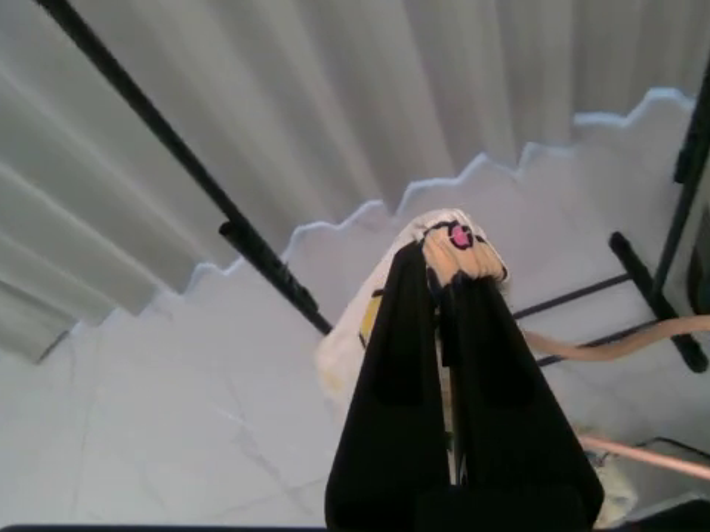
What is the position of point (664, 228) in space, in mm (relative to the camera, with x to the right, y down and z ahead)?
(834, -101, 1220)

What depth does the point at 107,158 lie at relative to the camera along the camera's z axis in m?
1.25

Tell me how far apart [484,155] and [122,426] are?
1.40m

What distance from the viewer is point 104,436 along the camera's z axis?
58.41 inches

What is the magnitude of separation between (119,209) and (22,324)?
24.49 inches

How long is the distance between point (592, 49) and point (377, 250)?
0.83m

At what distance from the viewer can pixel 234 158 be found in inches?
53.73

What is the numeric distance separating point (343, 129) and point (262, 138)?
0.727ft

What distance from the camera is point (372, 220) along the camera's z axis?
1580 mm

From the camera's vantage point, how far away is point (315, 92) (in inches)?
48.63

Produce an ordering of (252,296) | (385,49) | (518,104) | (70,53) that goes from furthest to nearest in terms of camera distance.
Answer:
(252,296) → (518,104) → (385,49) → (70,53)

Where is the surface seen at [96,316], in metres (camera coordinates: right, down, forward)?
(-0.885, 0.177, 1.716)

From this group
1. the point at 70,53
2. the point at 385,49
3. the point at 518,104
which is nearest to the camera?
the point at 70,53

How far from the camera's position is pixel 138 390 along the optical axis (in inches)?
60.22

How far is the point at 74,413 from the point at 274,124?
3.642 feet

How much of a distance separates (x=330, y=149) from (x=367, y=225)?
290 mm

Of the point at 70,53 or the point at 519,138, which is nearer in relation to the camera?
the point at 70,53

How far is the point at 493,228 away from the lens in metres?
1.40

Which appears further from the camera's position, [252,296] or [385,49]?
[252,296]

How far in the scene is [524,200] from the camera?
1426 mm

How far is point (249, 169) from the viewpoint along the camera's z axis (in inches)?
55.49

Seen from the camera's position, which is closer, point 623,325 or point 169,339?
point 623,325

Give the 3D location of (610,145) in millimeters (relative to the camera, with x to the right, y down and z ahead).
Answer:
(789, -372, 1416)
